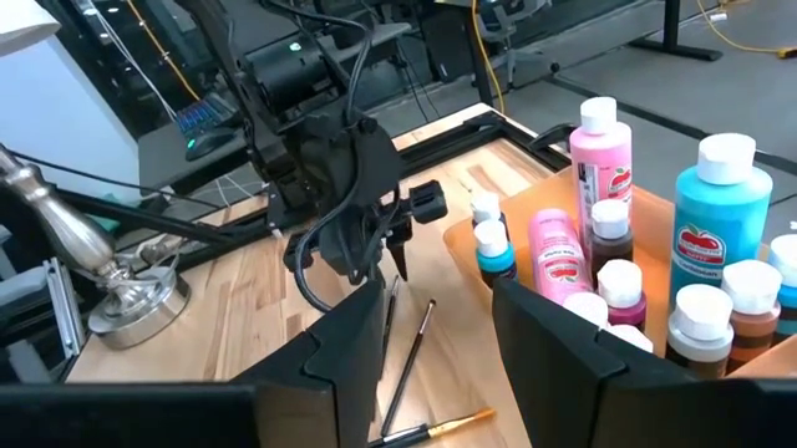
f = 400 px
**Along the direction of approach, how far does the pink paint bottle at (557,255) lie ahead of the tips? Round it.**
24 cm in the pointing direction.

**Tell me the along-axis distance from the gripper's tips to the orange tray at (552,193). Round it.**
Roughly 33 cm ahead of the tips.

**Lateral shift needed to align the end effector with the orange tray at (552,193)? Round it.**
Something like 15 cm to the right.

**For alignment with the pink paint bottle at (557,255), what lateral step should the arm take? Round it.**
13 cm to the right, more or less.

